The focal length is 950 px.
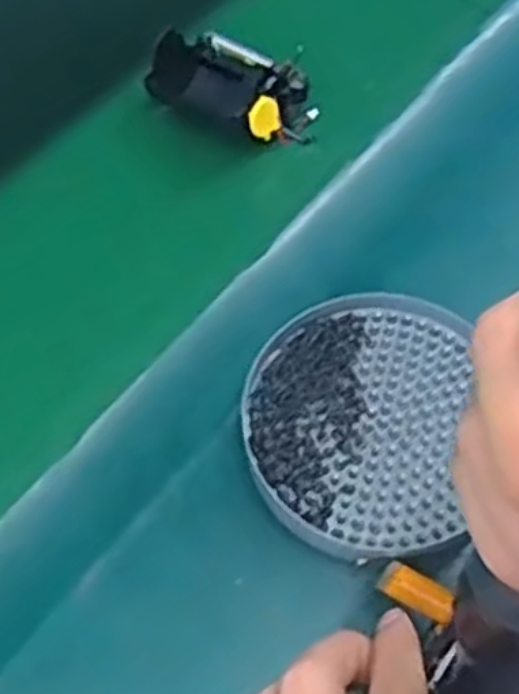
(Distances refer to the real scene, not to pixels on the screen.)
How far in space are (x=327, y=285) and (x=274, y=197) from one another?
0.070 metres

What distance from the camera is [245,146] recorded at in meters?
0.494

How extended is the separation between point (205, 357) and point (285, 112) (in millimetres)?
154

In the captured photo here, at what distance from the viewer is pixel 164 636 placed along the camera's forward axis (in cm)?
36.5

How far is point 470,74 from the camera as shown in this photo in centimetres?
50.0

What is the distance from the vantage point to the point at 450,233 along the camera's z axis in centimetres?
46.4

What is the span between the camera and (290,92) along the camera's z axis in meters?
0.486

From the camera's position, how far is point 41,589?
373mm

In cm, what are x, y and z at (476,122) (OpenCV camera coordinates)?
(11.4, -11.9, 48.8)

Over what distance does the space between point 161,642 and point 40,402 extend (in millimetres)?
135

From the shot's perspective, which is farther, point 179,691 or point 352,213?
point 352,213

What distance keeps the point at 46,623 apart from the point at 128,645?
32 millimetres

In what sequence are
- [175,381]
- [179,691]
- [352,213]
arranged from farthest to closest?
[352,213], [175,381], [179,691]

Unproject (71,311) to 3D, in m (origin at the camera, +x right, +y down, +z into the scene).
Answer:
(-0.088, -0.017, 0.462)

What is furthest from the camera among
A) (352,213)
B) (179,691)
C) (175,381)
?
(352,213)

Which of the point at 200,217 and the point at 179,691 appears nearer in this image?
the point at 179,691

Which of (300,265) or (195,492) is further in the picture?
(300,265)

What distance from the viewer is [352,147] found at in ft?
1.629

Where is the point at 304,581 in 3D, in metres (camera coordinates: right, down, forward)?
(0.018, 0.091, 0.373)

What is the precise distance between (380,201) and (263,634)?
213 mm

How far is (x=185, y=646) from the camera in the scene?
0.364 metres

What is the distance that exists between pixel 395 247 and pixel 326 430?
4.33 inches

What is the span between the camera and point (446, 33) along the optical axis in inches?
21.76
